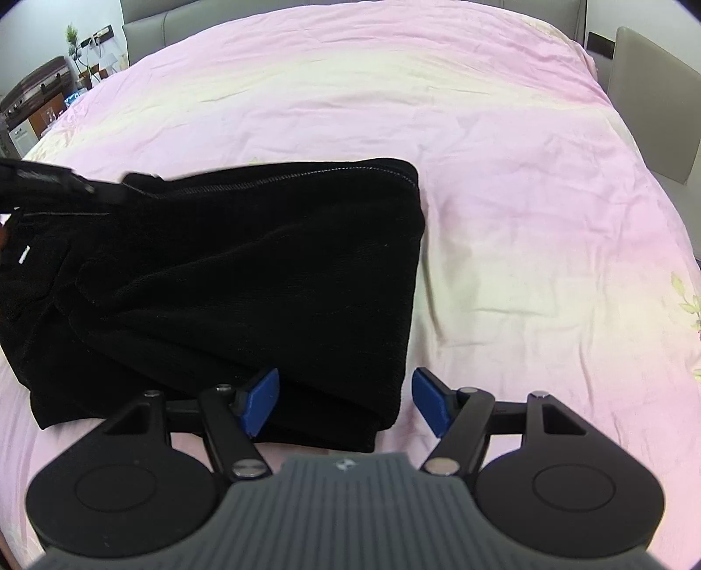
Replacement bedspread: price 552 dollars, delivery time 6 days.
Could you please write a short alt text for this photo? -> A robot gripper reaches toward a dark folded garment on a pastel bedspread.
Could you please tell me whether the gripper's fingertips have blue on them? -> Yes, they do.
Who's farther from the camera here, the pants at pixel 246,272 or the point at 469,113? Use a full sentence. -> Between the pants at pixel 246,272 and the point at 469,113, the more distant from the lens is the point at 469,113.
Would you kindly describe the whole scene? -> A black garment lies folded on a bed covered with a pink and pale yellow bedspread. A black gripper with blue-tipped fingers is at the bottom of the view, and another dark, blurry device reaches in from the left. A grey headboard and a few items by the wall are visible in the background.
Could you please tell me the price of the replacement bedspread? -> 552 dollars
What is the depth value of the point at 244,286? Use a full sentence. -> From where the picture was taken, the point at 244,286 is about 21.5 cm away.
